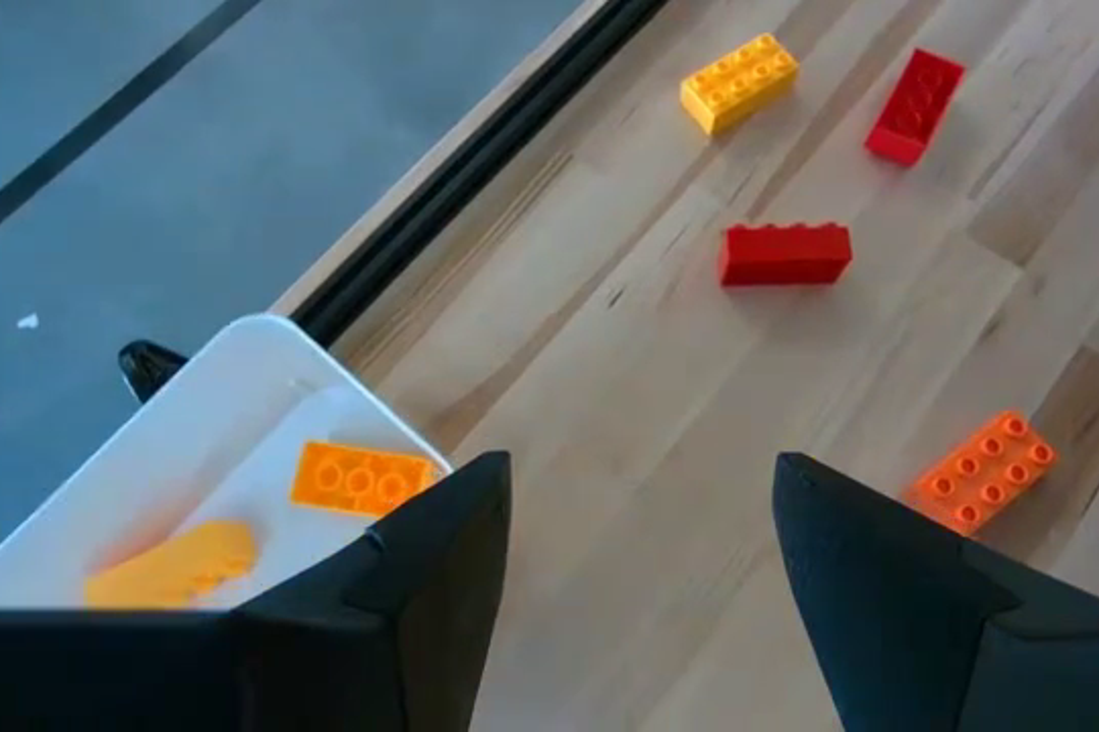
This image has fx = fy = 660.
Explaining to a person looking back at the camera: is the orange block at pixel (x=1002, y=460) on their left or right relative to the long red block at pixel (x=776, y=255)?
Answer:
Left.
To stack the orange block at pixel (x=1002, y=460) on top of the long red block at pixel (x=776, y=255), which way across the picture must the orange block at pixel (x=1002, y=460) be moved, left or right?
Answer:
Left.
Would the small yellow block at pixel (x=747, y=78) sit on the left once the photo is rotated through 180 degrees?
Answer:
Yes.
